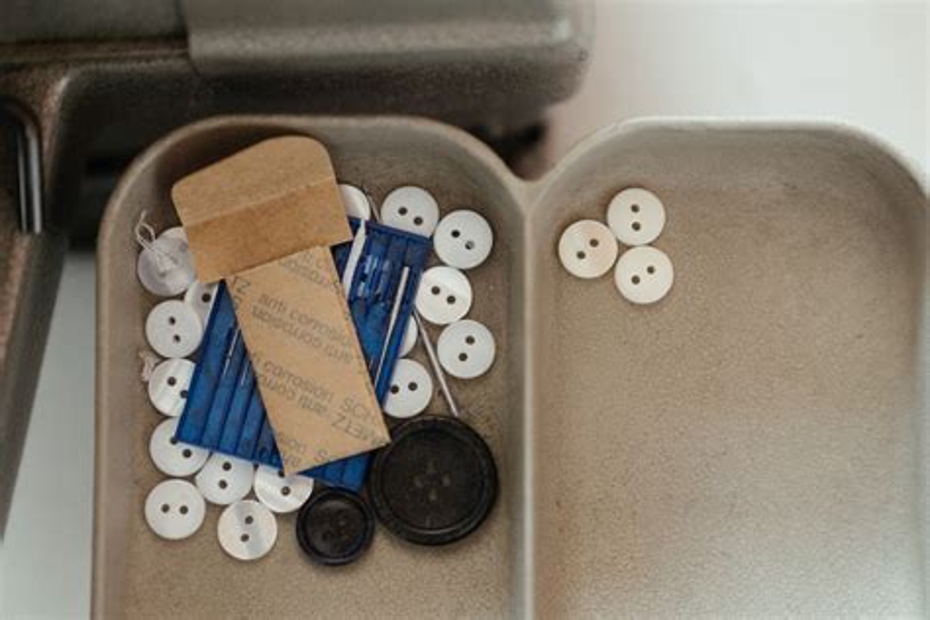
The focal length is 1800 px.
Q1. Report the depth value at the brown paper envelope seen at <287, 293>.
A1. 33.5 centimeters from the camera.

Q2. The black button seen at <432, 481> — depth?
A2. 33.8 centimeters or so.

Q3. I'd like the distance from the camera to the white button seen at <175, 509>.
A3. 33.8 centimeters from the camera.

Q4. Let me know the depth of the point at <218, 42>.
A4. 33.3 centimeters, roughly.

